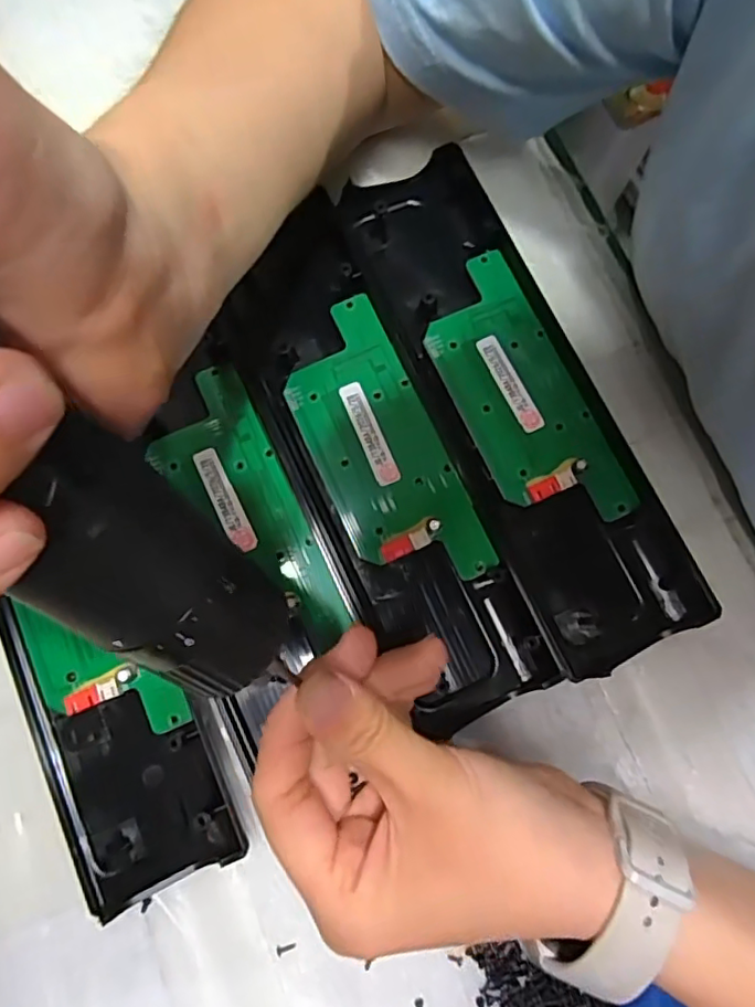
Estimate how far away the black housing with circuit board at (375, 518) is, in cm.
28.1
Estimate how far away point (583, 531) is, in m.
0.276
